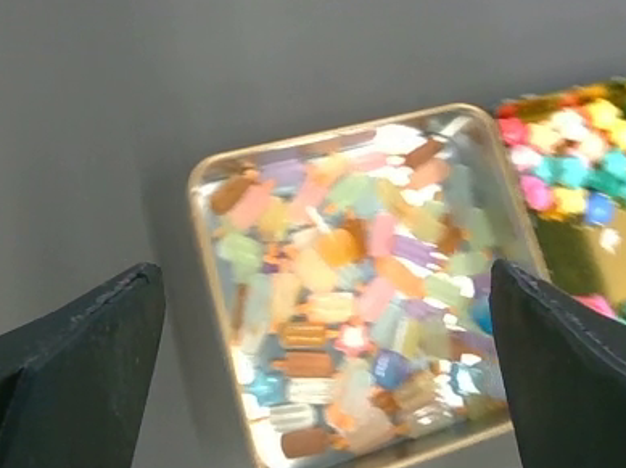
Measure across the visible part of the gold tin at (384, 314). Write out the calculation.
Actual size: about 19.2 cm
Opposite edges: (337, 128), (422, 460)
Size in the image = sqrt((422 - 337)^2 + (460 - 128)^2) = 343 px
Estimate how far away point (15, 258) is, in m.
0.361
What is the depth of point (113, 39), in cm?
40.3
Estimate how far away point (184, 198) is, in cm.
38.7
